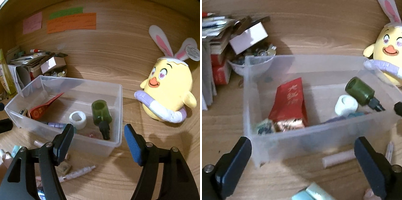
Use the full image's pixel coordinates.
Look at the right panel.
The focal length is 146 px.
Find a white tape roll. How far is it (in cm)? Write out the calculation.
Pixel: (345, 105)
Edges: (335, 106), (357, 102)
Size in the image = √((357 − 335)² + (106 − 102)²) = 22 px
Physical size ≈ 4.1 cm
Distance from the camera = focal length × physical size ÷ size in the image = 146 × 4.1 ÷ 22 = 27.2 cm
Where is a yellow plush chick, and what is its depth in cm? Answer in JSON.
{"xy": [398, 52], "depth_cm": 29.6}
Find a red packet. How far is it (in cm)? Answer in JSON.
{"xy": [290, 101], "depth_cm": 23.5}
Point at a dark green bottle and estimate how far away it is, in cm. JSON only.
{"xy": [360, 90], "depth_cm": 27.4}
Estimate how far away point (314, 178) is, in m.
0.18
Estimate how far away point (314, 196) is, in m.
0.15
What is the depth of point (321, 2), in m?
0.30
